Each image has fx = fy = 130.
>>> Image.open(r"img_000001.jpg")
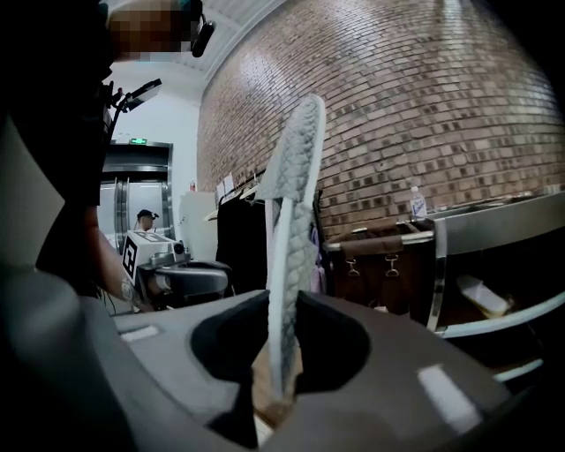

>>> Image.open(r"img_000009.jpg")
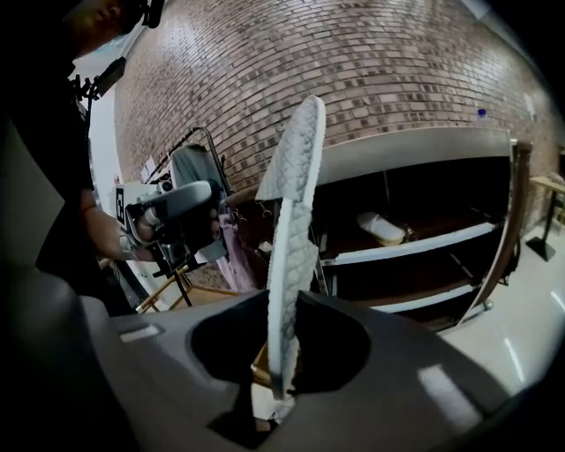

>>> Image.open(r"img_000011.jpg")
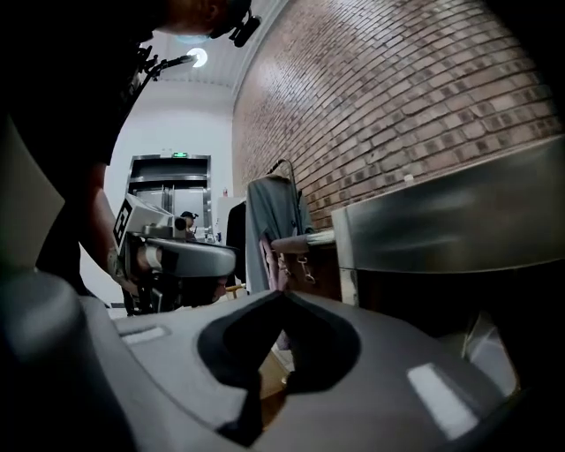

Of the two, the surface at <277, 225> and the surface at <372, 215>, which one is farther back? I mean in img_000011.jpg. The surface at <277, 225> is the farther one.
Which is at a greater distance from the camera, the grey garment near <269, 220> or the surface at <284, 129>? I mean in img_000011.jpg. Farther: the surface at <284, 129>
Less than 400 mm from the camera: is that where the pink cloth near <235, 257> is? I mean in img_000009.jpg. Nope.
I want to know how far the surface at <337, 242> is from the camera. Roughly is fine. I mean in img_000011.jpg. I'd say 171 mm.
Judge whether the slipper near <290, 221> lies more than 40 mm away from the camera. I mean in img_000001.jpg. Yep.
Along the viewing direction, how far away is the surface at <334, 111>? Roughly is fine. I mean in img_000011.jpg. It's 617 mm away.
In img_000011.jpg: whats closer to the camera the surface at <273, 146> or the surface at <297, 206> the surface at <297, 206>
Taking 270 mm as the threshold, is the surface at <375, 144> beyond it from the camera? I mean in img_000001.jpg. Yep.
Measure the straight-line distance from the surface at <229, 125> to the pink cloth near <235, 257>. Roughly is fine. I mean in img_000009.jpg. Somewhere around 829 mm.
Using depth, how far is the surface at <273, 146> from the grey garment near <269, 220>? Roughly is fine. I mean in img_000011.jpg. I'd say 997 mm.
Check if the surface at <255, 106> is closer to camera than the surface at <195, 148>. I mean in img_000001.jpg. Yep.
